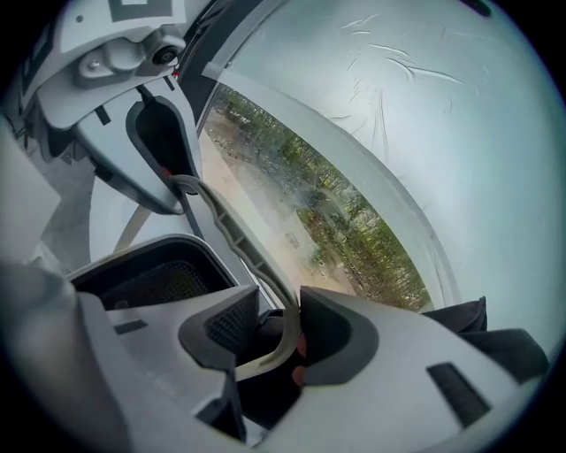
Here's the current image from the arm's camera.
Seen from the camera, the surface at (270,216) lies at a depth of 46.8 centimeters.
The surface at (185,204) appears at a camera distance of 9.9 centimeters.
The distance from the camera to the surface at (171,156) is 9.8 centimeters.
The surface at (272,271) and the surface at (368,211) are 19.1 centimeters apart.
